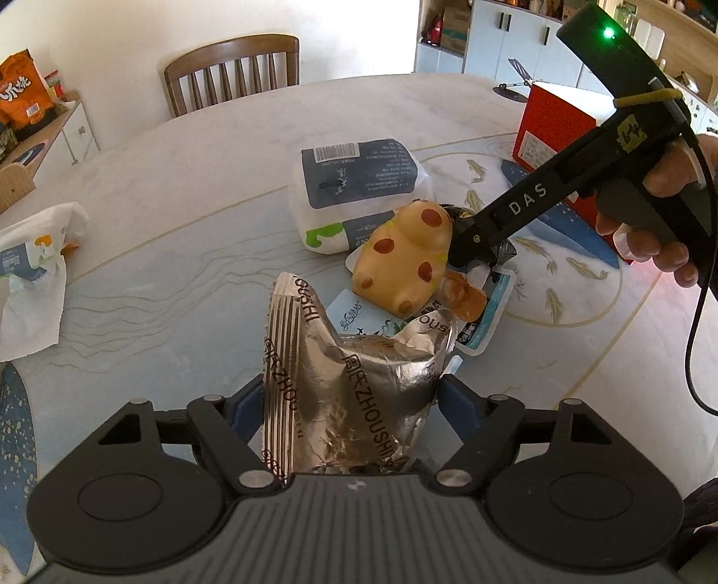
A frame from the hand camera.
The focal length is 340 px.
- true width of the spotted yellow toy (centimetres): 5
- proximity winner the white tissue pack vs the red box: white tissue pack
- range to the crinkled silver foil packet (centimetres): 12
- the spotted yellow toy depth (centimetres): 18
